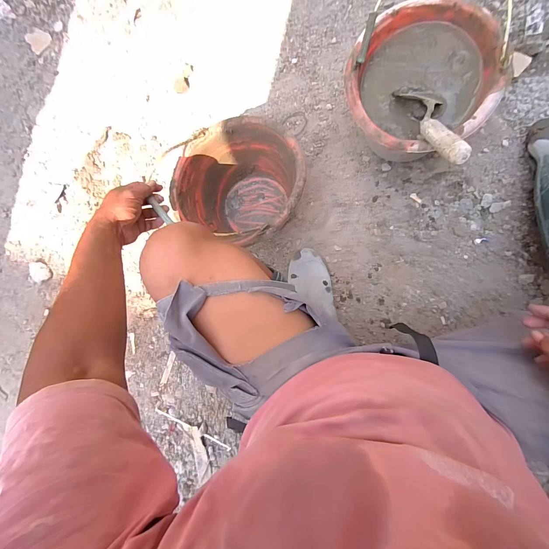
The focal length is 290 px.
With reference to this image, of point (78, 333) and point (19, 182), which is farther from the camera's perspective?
point (19, 182)

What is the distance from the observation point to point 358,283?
2.392 feet

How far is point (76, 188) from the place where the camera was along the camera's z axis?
94.7 cm

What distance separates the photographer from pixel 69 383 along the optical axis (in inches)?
11.22

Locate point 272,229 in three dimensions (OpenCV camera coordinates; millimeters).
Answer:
(-4, -91, 590)

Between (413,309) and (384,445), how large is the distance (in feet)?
1.75

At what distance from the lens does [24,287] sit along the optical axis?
1.00 meters

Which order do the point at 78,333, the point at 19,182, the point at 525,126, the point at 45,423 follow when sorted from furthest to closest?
the point at 19,182
the point at 525,126
the point at 78,333
the point at 45,423

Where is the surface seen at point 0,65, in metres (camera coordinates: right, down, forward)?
(-0.977, -0.746, 1.041)

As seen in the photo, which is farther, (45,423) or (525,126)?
(525,126)

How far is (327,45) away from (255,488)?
100.1cm

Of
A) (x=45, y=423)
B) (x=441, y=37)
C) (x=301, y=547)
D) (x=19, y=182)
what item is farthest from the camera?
(x=19, y=182)

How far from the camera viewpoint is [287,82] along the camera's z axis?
2.692 ft

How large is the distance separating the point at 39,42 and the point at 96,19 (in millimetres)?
234

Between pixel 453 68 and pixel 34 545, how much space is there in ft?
2.82

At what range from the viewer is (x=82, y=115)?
3.112ft

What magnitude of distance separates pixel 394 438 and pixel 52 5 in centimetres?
157.6

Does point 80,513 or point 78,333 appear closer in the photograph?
point 80,513

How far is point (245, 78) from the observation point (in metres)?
0.85

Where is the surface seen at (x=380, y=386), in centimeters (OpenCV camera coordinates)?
(11.5, 12.1, 31.6)

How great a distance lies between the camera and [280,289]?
0.41 m

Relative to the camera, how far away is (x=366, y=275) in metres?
0.73

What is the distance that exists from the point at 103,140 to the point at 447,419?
110.7cm
